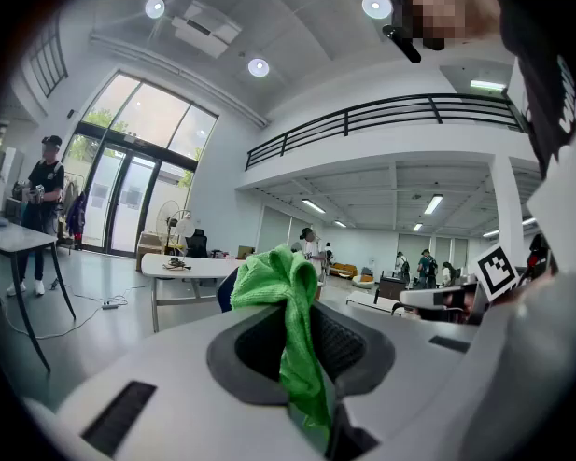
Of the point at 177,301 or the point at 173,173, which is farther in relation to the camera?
the point at 173,173

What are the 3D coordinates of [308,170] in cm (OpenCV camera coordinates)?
(35.3, -105.3, 233.4)

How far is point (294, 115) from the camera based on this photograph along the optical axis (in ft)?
10.536

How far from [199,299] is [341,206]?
4.584 metres

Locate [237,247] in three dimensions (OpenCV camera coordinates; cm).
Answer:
(-149.9, 51.2, 405.9)

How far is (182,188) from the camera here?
306.1 centimetres

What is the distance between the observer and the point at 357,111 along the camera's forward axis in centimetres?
196.7

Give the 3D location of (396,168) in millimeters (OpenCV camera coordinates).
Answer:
(1879, -1096, 1974)

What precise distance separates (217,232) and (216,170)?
170.8cm

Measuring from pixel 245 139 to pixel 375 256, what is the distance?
621.4 centimetres

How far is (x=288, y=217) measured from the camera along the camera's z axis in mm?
5609

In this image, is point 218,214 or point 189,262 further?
point 218,214

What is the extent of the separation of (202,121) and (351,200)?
4891 mm

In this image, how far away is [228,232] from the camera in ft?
12.574

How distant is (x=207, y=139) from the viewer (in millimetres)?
3225

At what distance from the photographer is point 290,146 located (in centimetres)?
295.6

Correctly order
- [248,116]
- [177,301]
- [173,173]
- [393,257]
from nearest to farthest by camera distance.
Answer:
[177,301] < [173,173] < [248,116] < [393,257]

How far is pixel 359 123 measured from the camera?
76.45 inches

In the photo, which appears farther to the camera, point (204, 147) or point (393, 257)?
point (393, 257)

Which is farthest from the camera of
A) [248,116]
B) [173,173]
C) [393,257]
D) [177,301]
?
[393,257]

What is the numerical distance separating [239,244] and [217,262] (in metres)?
2.932

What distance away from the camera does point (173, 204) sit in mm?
2920

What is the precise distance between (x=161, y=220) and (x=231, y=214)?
1830 millimetres
